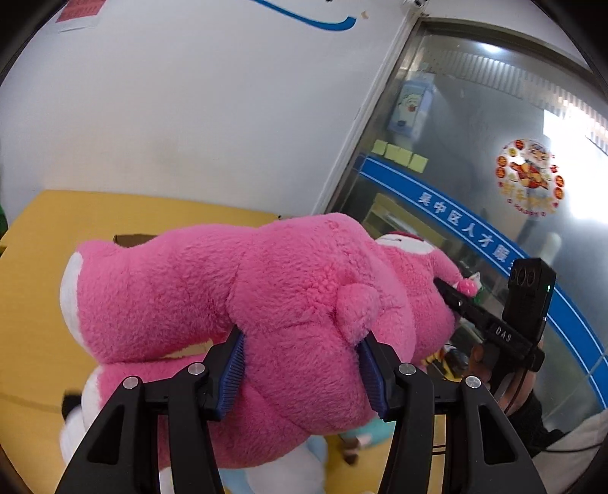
Query: From the camera's viewpoint, is the big pink plush bear at x=266, y=289 closer in than the point at x=311, y=181?
Result: yes
Query: Seen from the camera, which is farther off, the point at x=220, y=407 or the point at x=158, y=174?
Result: the point at x=158, y=174
Query: How long would a straight line from the big pink plush bear at x=266, y=289 to the point at x=311, y=181 be?
Result: 91.5 cm
Query: From this vantage point, how far off is the point at x=211, y=368?
Result: 7.5 cm
Query: What's the 3D distance the point at x=339, y=171 to the point at x=272, y=204?
Result: 34.1 cm
Query: Estimate the distance between the camera and the point at x=272, y=204.
Result: 93.1 cm
Query: Straight-line distance, the point at x=475, y=219 to the point at x=158, y=174?
Result: 111.4 cm
